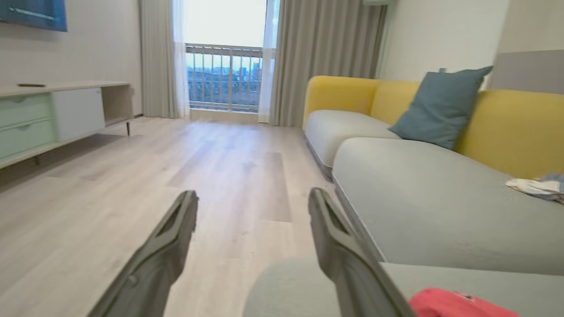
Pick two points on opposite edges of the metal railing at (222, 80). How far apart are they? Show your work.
True span ≈ 88.3 cm
Edge pixels: (221, 110), (224, 45)
Apparent span = √((224 - 221)² + (110 - 45)²) = 65 px
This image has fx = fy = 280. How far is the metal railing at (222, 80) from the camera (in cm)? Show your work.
Depth = focal length · true span / apparent span = 280 · 88.3 / 65 = 380.4 cm
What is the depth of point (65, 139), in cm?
176.0
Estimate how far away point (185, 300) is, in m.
0.837
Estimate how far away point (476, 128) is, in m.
1.326
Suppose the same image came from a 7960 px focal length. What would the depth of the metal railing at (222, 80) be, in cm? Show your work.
Depth = focal length · true span / apparent span = 7960 · 88.3 / 65 = 10813.4 cm
